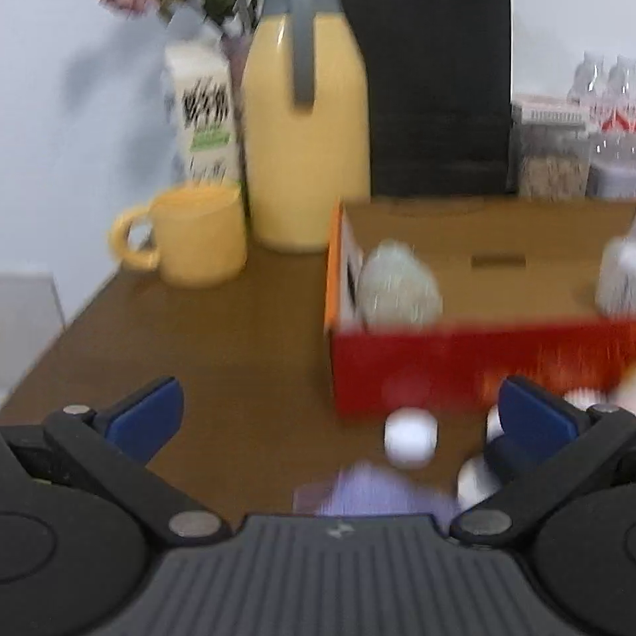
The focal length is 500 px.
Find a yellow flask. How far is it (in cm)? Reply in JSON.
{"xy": [305, 132], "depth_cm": 48.7}
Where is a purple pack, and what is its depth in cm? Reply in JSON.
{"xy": [378, 490], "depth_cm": 23.5}
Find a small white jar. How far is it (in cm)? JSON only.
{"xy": [411, 438], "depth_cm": 26.5}
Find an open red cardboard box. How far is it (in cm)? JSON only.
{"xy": [477, 357], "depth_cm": 26.7}
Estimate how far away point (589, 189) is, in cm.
65.8
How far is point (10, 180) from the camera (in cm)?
80.2
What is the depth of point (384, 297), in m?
0.353
